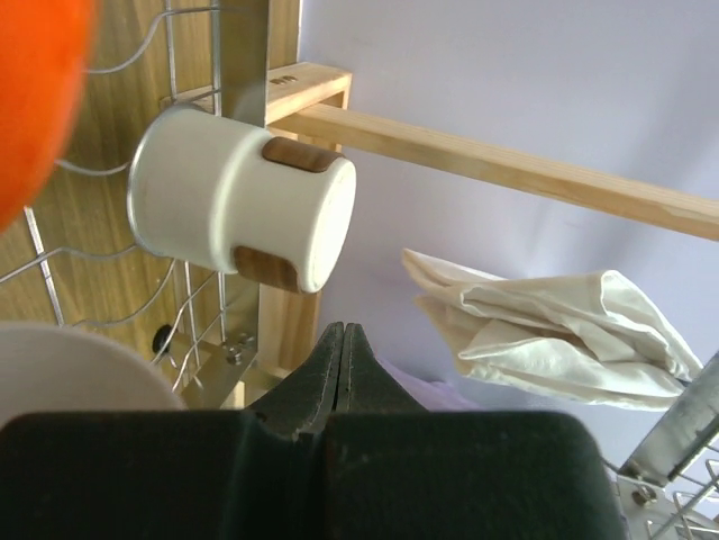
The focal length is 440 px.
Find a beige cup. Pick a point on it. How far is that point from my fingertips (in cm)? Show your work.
Where the fingertips would meet: at (344, 330), depth ~ 14.9 cm
Beige cup: at (228, 197), depth ~ 18.1 cm
Forward = object depth - fingertip depth = 18.1 - 14.9 = 3.2 cm
Right of the fingertips ~ -4.9 cm
Down from the fingertips ~ -5.0 cm
Distance = sqrt(forward**2 + right**2 + down**2) = sqrt(3.2**2 + (-4.9)**2 + (-5.0)**2) = 7.7 cm
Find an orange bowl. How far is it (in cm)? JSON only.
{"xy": [46, 100], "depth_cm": 5.3}
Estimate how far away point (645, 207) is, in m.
0.312
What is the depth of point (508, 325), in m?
0.353
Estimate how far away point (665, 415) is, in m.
0.266
